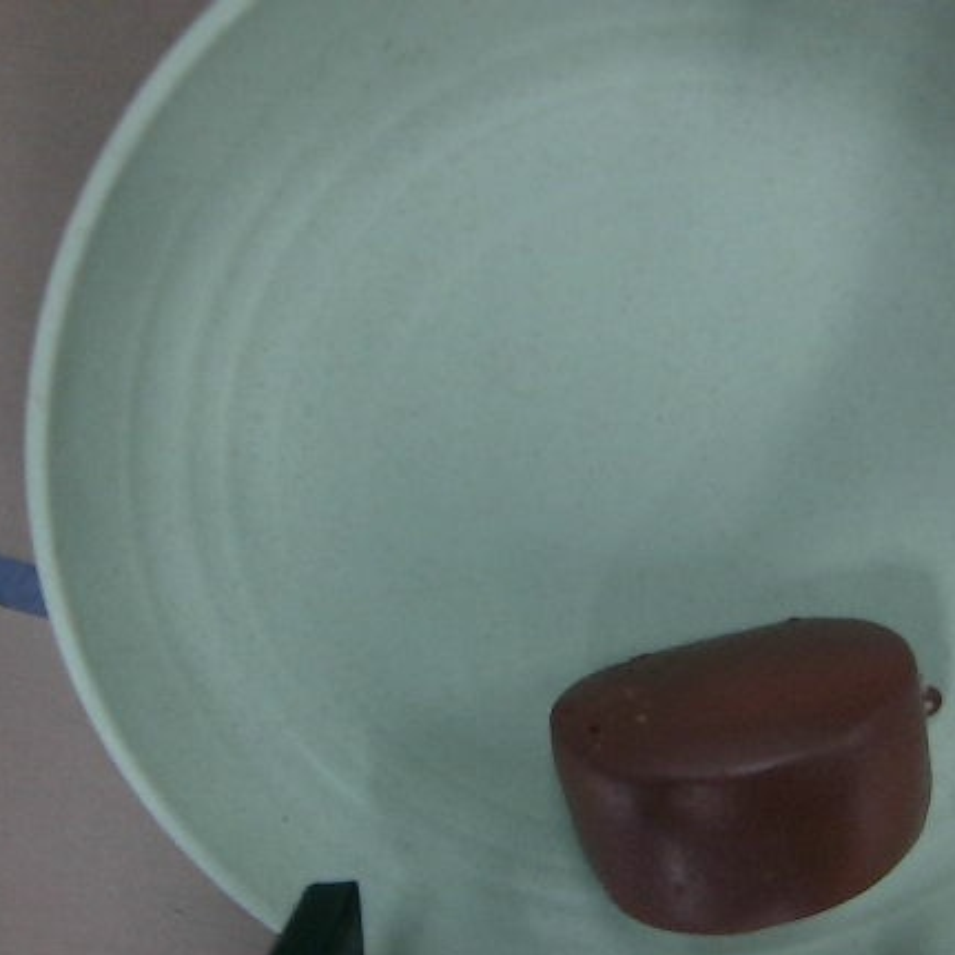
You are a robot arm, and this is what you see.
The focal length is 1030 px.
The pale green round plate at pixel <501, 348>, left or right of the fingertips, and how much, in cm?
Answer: 2.7 cm to the left
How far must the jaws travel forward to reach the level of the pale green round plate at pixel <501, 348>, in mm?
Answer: 17 mm
